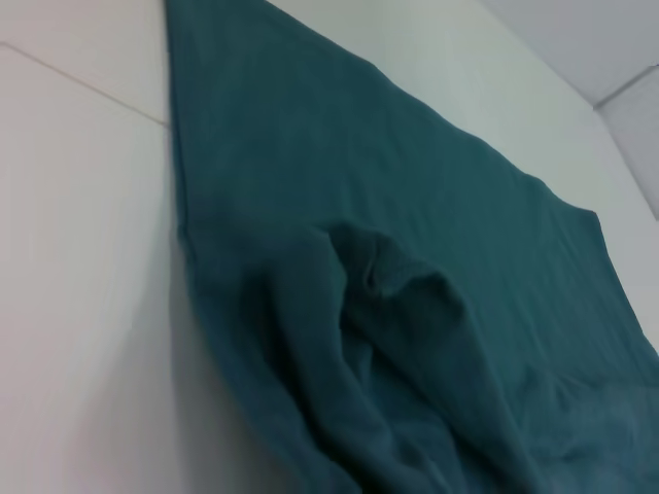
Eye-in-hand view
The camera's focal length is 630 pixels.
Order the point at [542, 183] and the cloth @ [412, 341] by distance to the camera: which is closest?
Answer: The cloth @ [412, 341].
